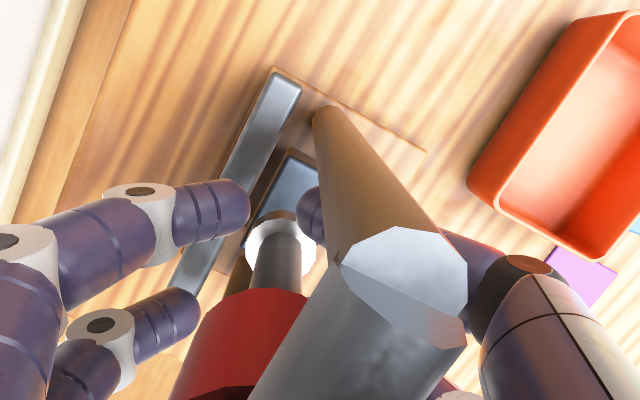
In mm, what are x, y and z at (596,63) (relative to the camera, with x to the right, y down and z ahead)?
(183, -90, 268)

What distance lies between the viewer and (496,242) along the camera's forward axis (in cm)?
31.1

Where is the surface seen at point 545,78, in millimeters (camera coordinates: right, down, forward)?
(142, -76, 254)

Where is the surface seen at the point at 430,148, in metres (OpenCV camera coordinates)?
(0.078, -0.036, 0.285)

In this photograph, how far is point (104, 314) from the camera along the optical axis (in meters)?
0.18

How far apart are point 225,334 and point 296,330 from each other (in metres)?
0.04

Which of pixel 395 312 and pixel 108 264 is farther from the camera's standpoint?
pixel 108 264

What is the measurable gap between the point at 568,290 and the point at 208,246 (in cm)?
17.2

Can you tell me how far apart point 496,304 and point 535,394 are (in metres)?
0.04

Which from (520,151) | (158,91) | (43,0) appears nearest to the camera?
(520,151)

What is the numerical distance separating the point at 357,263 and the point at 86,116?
1.15m

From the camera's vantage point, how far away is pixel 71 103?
1.01 metres

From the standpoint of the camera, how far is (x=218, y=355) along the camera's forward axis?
0.10m

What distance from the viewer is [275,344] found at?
0.10 m

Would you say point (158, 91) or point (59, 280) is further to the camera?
point (158, 91)

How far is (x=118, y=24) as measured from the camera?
3.153 ft

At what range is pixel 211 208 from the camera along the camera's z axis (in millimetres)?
164

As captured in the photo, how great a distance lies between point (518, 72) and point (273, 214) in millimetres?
194

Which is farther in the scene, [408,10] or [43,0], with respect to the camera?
[43,0]

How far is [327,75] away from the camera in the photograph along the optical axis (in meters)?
0.27

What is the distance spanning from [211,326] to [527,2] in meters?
0.27

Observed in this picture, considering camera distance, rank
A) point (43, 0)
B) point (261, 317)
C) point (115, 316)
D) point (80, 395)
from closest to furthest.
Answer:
point (261, 317) → point (80, 395) → point (115, 316) → point (43, 0)

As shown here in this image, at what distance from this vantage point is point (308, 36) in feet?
0.85
